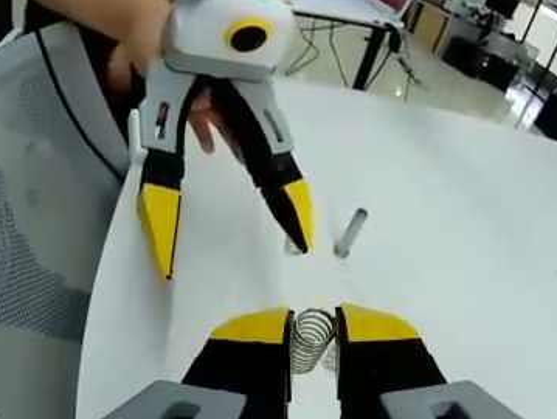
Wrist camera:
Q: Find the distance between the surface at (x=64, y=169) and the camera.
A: 9.9 in
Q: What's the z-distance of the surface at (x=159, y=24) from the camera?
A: 7.8 in
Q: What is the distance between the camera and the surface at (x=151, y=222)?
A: 6.5 in
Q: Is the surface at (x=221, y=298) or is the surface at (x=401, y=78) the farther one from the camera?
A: The surface at (x=401, y=78)
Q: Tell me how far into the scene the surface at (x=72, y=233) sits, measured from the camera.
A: 10.1 in
